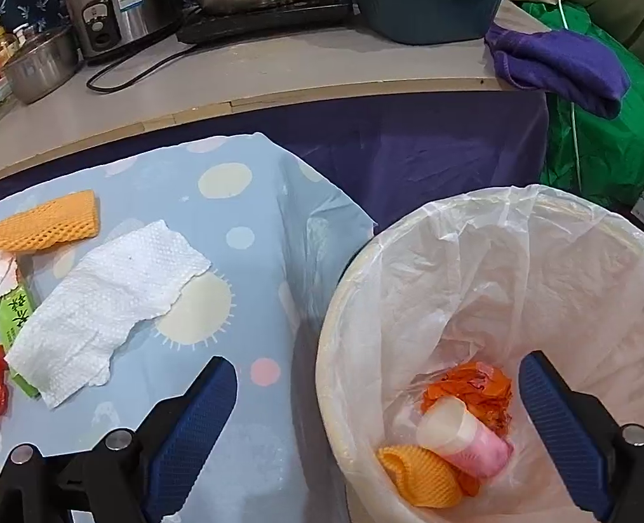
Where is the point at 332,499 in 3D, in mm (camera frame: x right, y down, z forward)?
(2, 158, 226)

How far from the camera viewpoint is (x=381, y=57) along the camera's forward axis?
0.426 meters

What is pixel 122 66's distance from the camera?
58.1cm

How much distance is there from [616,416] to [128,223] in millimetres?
444

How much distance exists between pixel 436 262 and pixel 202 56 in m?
0.473

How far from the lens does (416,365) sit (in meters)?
0.344

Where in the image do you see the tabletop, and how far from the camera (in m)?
(258, 191), 0.342 m

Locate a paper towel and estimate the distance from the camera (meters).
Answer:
(106, 305), 0.244 meters

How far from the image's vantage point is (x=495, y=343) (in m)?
0.369

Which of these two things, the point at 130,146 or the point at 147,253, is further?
the point at 130,146

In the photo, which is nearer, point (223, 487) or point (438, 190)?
point (223, 487)

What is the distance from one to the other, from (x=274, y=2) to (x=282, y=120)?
0.212 metres

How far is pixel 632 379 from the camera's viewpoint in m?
0.210

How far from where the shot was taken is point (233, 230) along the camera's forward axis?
0.313m

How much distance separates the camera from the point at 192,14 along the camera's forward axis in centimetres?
71.3

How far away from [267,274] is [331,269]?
18.2cm

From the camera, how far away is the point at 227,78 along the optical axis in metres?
0.439

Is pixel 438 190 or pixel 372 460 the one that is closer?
pixel 372 460

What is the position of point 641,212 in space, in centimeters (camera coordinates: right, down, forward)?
(58.8, -8.8, 54.3)
